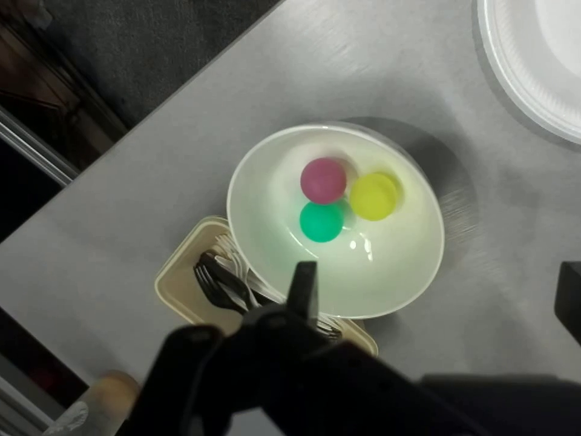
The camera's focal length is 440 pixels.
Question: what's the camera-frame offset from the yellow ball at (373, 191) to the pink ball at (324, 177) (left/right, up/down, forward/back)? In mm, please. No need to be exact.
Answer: 40 millimeters left, 12 millimeters up and 10 millimeters forward

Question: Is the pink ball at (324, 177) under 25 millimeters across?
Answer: No

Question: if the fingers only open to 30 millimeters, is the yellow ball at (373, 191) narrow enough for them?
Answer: No

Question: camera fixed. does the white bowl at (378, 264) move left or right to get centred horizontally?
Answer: Left

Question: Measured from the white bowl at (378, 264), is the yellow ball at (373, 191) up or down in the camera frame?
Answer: Up

